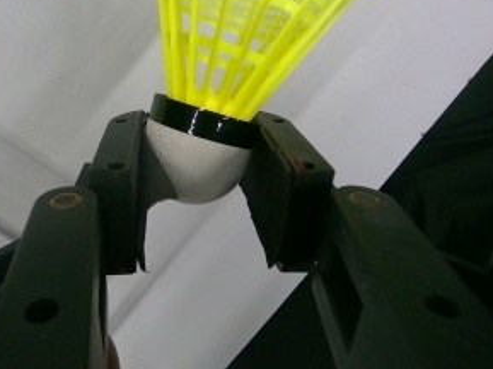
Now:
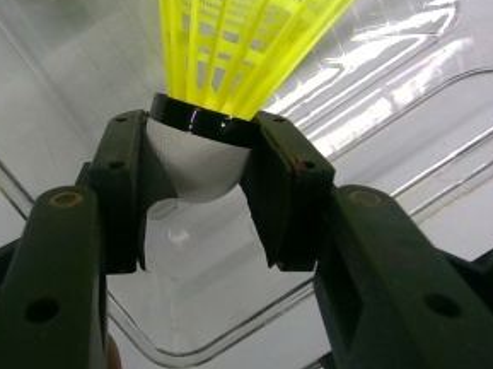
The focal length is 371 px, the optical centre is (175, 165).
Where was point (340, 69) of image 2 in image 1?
hidden
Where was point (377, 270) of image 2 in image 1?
on the gripper
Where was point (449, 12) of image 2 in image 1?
hidden
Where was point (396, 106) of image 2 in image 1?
hidden
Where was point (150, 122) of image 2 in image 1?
on the gripper
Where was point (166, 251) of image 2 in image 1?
out of view
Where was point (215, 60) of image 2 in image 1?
moved
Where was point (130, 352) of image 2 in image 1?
out of view
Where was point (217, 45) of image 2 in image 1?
moved
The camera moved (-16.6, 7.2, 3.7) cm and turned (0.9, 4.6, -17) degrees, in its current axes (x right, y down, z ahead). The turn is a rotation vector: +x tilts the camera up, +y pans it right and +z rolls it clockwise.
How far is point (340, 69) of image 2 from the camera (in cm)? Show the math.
Same point in image 1: hidden, so can't triangulate
Estimated depth ≈ 14.6 cm
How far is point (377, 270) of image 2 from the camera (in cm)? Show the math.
Same point in image 1: it moves with the camera, so can't triangulate
Estimated depth ≈ 5.7 cm
